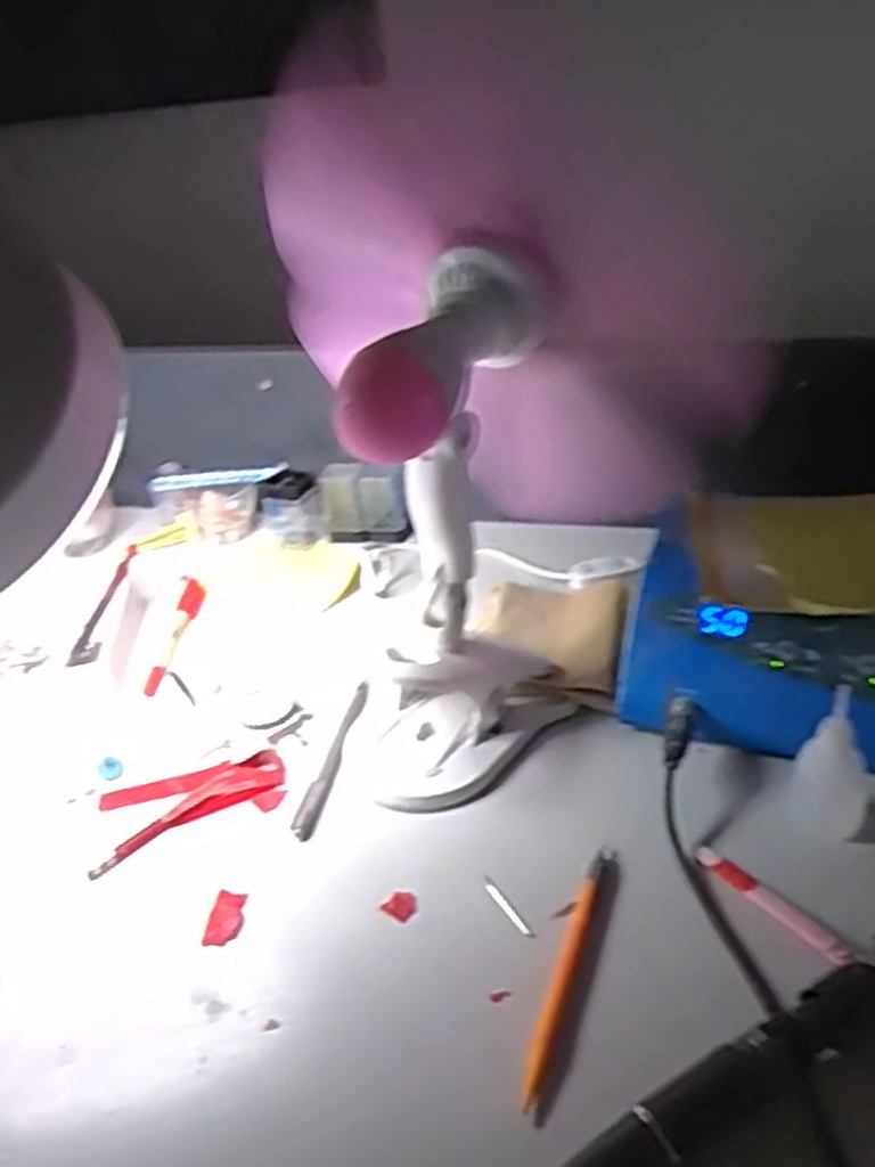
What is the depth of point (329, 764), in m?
0.536
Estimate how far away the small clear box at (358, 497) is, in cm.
75.5
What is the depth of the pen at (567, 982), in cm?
40.9
